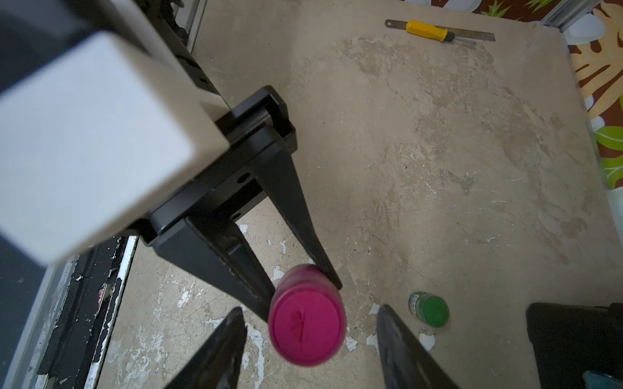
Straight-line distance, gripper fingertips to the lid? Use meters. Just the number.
0.005
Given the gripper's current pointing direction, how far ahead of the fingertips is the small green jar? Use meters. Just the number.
0.112
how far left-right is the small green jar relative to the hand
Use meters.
right by 0.140
